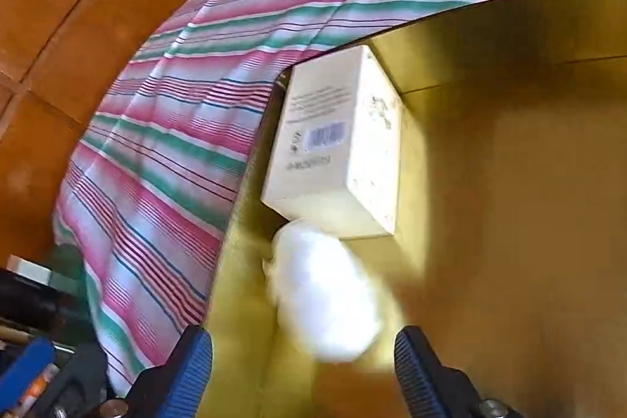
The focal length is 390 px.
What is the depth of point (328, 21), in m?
0.33
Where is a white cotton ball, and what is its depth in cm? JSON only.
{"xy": [324, 299], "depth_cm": 17.3}
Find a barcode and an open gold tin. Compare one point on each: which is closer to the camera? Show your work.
Barcode: at (323, 136), depth ~ 19.0 cm
Open gold tin: at (596, 229), depth ~ 14.0 cm
Depths: 14.0 < 19.0
Closer: open gold tin
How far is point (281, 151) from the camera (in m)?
0.20
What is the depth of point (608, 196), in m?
0.14
